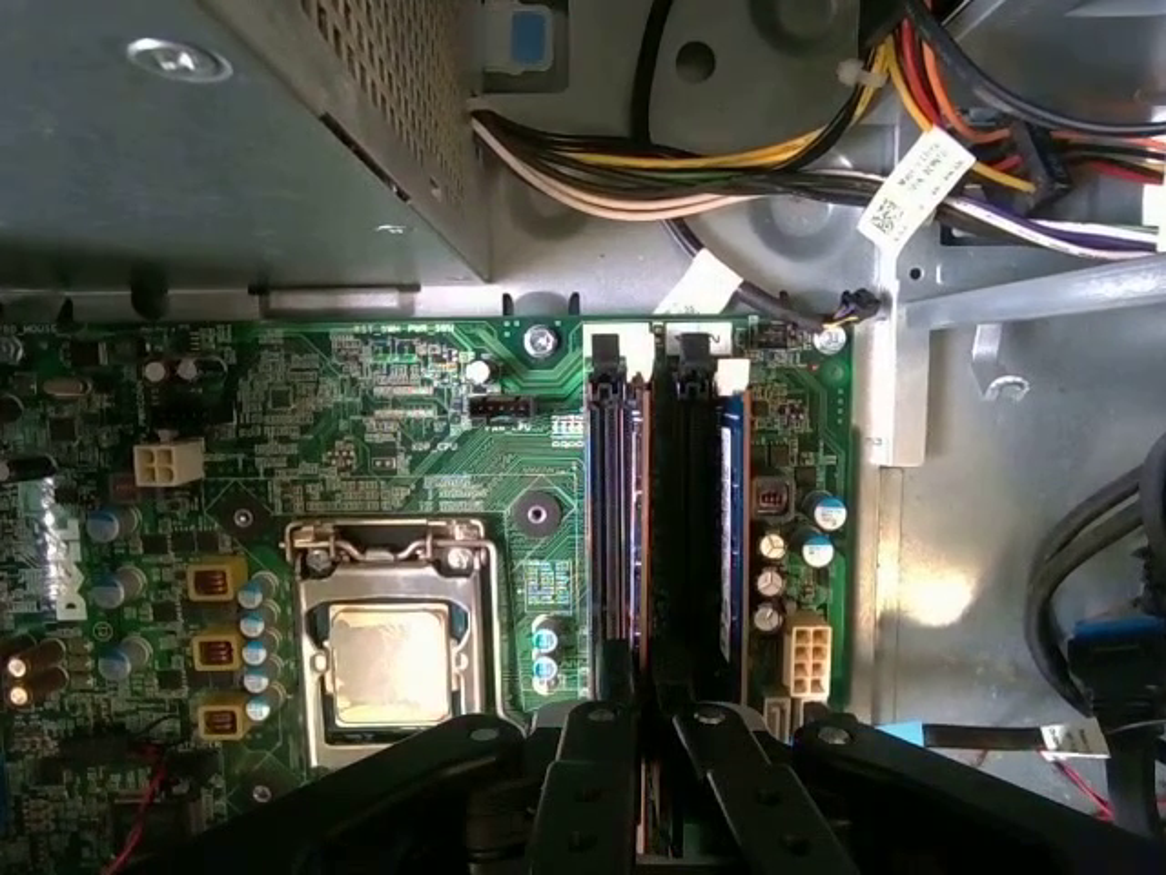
Prompt: Suppose a robot must pull the square silver processor chip @ x=390, y=669, not push it, so it ends up further off-centre in the image. Which side of the square silver processor chip @ x=390, y=669 should the gripper hold, left or right?
Response: left

Prompt: To centre the motherboard @ x=301, y=542 in the next shot, should the wrist yaw left or right?
Response: left

Prompt: The square silver processor chip @ x=390, y=669 would end up on which side, left or right, if the picture were turned through 180°?
Response: right

